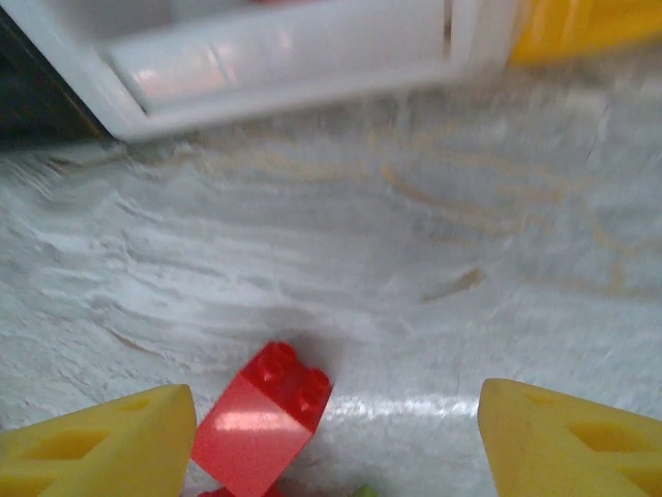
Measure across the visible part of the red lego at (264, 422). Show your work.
Physical span ≈ 3.1 cm
Opposite edges: (225, 391), (300, 451)
Span in pixels = √((300 − 225)² + (451 − 391)²) = 96 px
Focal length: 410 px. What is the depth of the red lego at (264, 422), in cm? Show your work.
Depth = focal length × physical span ÷ span in pixels = 410 × 3.1 ÷ 96 = 13.2 cm
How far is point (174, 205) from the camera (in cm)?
16.2
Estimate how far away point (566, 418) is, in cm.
7.0
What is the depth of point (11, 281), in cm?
18.2
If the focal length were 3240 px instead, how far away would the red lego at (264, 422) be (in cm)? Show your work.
Depth = focal length × physical span ÷ span in pixels = 3240 × 3.1 ÷ 96 = 104.6 cm
